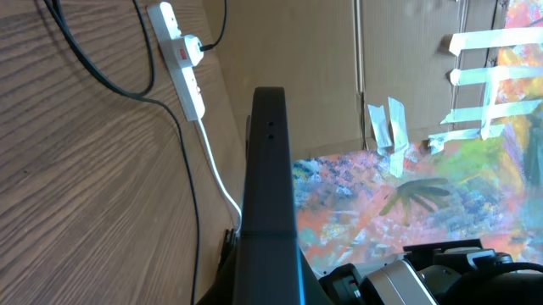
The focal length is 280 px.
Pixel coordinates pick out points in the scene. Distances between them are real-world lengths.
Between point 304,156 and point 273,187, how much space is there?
95.8cm

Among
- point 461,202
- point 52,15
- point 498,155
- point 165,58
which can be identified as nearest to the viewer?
point 52,15

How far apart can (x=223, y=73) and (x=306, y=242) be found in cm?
82.8

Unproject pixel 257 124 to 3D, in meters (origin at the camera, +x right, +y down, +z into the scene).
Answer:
(-0.006, -0.011, 0.104)

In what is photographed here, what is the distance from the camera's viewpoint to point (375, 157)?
1050 mm

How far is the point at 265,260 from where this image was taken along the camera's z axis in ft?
0.22

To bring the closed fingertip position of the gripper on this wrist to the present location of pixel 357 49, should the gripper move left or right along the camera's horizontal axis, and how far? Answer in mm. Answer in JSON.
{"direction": "right", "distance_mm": 268}

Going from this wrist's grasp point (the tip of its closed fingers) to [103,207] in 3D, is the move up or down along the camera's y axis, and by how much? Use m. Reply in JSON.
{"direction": "down", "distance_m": 0.021}

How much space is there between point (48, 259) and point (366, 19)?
2.955 feet

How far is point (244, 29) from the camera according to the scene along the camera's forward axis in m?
0.83

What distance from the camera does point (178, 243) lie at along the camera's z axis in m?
0.42

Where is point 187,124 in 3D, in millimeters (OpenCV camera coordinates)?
(-163, -55, 526)

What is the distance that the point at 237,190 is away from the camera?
0.83m

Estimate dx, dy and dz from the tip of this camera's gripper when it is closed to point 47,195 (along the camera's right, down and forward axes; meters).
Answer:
(-0.180, 0.000, 0.123)

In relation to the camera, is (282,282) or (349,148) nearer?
(282,282)

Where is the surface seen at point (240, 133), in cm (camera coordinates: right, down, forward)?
(-11.4, -7.0, 98.7)

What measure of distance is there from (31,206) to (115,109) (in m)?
0.15

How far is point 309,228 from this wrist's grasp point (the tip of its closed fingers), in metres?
1.17

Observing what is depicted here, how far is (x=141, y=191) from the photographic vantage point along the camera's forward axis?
347mm

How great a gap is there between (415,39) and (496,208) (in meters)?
0.85

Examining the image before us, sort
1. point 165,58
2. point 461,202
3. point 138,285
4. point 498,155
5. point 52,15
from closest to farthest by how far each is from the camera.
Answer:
point 52,15 → point 138,285 → point 165,58 → point 498,155 → point 461,202

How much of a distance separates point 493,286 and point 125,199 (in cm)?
34.8

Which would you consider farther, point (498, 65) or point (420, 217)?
point (420, 217)

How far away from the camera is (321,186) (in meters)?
1.11

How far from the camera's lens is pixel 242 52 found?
862mm

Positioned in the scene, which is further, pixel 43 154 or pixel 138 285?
pixel 138 285

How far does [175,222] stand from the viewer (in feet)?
1.37
